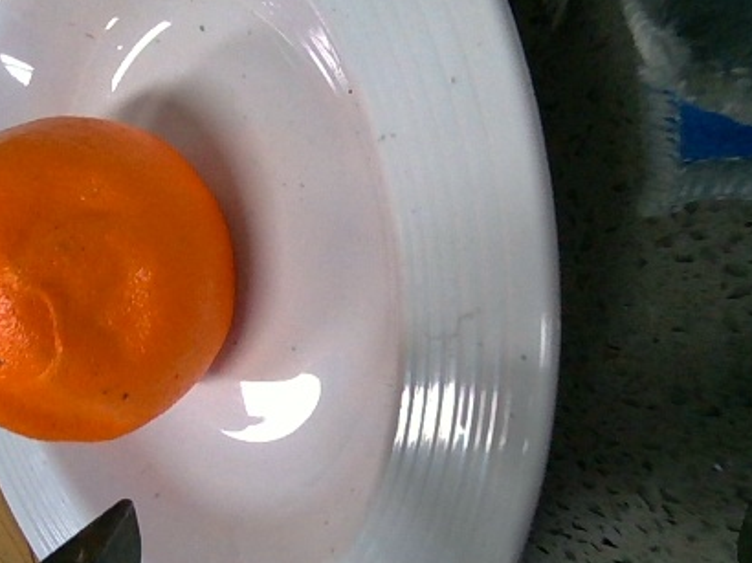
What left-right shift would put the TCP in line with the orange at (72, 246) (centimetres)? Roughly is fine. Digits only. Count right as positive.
-6
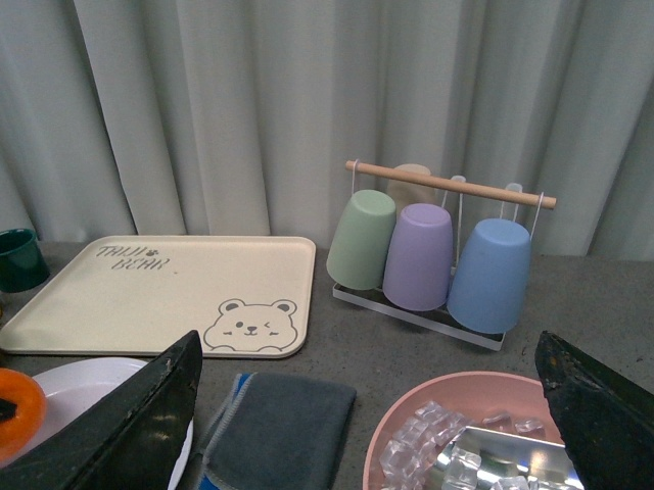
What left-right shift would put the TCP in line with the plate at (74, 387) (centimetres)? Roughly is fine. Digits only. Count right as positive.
-27
